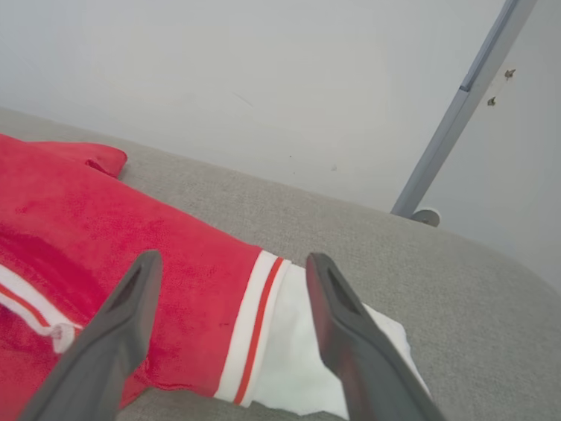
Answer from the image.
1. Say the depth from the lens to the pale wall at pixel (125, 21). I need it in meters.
0.436 m, roughly.
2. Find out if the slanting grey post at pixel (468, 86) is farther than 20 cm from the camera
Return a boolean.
True
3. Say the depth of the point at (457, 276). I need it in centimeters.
About 33.6 cm from the camera.
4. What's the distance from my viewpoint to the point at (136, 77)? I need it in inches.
18.9 in, roughly.
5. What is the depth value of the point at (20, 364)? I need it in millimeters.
144 mm from the camera.
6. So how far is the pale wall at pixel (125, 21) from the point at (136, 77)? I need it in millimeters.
Roughly 73 mm.
